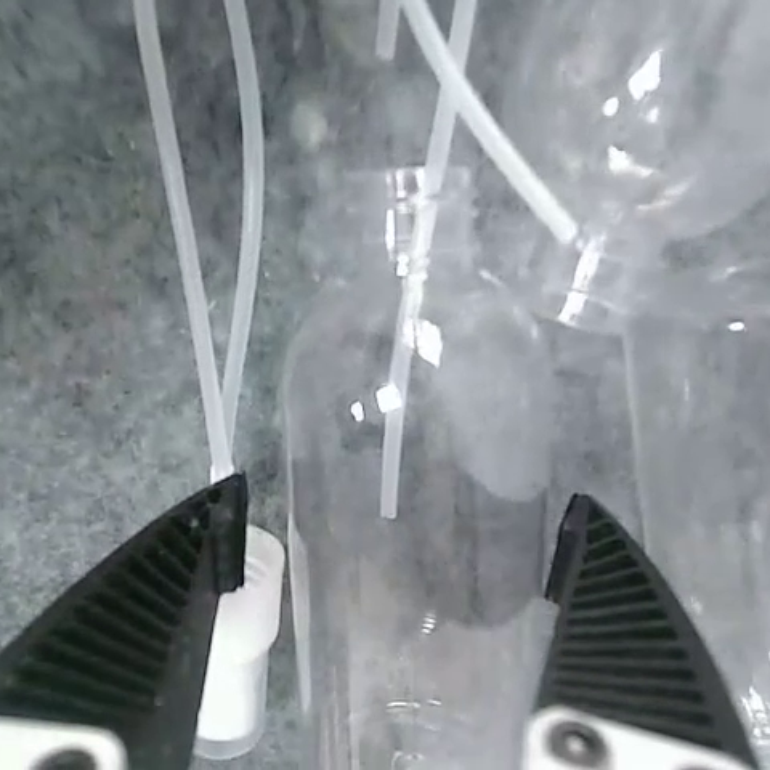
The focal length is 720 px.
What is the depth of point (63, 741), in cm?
7.3
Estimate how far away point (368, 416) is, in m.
0.139
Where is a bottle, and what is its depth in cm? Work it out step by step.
Position in the image: (421, 632)
Edges: (287, 469), (549, 469)
Size in pixels = 549 − 287 = 262 px
Real size ≈ 5.2 cm
Depth = focal length × real size ÷ size in pixels = 720 × 5.2 ÷ 262 = 14.3 cm
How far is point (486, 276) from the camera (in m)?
0.132
